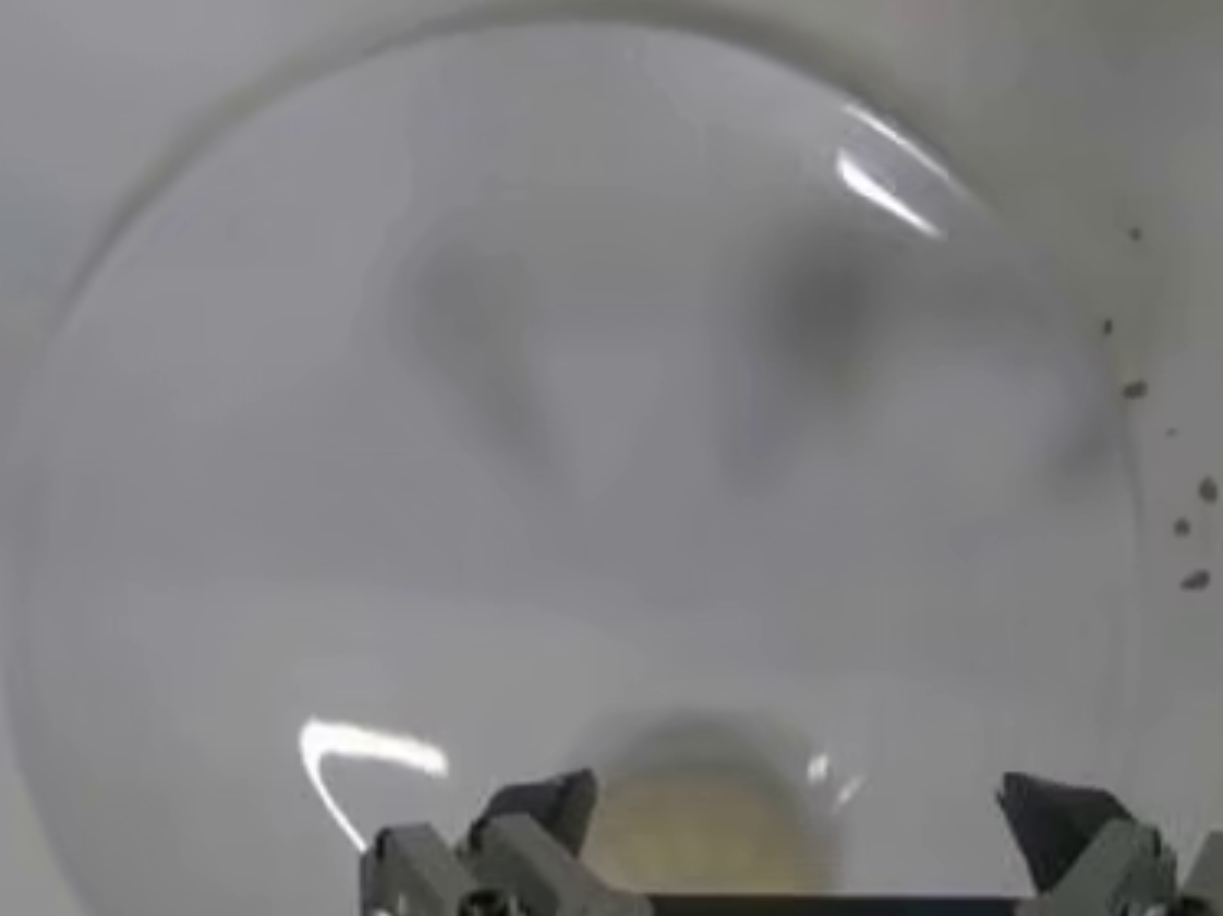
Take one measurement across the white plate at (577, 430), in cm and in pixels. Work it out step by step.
Real size: about 31.4 cm
Edges: (15, 730), (1080, 328)
Size in the image = sqrt((1080 - 15)^2 + (730 - 328)^2) = 1138 px
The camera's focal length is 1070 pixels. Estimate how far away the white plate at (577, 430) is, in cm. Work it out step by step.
Distance = focal length * real size / size in the image = 1070 * 31.4 / 1138 = 29.5 cm
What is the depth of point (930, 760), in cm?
32.8
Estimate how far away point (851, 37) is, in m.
0.322
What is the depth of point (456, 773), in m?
0.311
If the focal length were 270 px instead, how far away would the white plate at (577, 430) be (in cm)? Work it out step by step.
Distance = focal length * real size / size in the image = 270 * 31.4 / 1138 = 7.4 cm
